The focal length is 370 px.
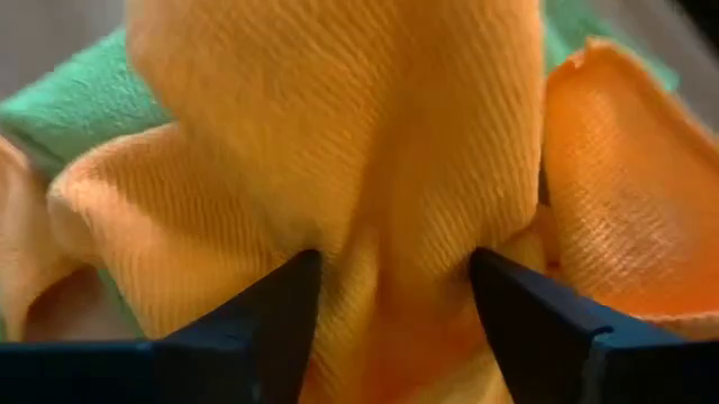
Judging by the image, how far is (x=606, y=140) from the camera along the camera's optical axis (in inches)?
4.34

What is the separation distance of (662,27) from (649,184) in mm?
73

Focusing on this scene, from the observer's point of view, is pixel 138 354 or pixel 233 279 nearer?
pixel 138 354

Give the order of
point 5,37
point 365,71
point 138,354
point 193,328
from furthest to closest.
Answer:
point 5,37 → point 365,71 → point 193,328 → point 138,354

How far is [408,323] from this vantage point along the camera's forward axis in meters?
0.114

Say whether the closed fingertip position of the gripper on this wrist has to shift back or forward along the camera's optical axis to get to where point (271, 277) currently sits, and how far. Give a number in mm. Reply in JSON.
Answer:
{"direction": "back", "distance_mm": 26}

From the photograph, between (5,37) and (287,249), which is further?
(5,37)

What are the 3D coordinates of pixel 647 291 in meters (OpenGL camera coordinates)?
(0.083, -0.026, -0.107)

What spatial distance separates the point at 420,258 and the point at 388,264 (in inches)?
0.41

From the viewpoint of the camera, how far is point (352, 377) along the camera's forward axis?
11.2cm

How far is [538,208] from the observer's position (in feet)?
0.362

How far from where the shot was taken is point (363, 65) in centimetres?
8.3

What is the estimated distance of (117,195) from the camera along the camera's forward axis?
9.7 centimetres

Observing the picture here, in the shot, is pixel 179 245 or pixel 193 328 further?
pixel 179 245

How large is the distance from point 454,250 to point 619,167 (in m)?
0.058

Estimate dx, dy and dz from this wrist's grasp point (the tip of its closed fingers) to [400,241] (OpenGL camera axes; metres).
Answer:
(-0.001, 0.007, 0.006)

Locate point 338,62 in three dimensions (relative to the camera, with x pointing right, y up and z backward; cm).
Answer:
(-0.6, 3.1, -8.1)

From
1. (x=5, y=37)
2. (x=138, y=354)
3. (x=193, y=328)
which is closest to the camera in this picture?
(x=138, y=354)

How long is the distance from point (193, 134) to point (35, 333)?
0.326 ft

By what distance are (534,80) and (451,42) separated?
21mm

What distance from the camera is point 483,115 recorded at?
84 mm

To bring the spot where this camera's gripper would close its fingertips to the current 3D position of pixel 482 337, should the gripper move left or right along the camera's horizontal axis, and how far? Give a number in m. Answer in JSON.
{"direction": "right", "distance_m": 0.025}

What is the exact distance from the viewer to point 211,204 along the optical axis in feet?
0.334

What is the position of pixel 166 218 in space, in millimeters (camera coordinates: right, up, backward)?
(-55, -4, -100)

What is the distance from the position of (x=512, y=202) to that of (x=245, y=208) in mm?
72

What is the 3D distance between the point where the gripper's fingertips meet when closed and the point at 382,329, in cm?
2.3

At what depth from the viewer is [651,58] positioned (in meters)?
0.138
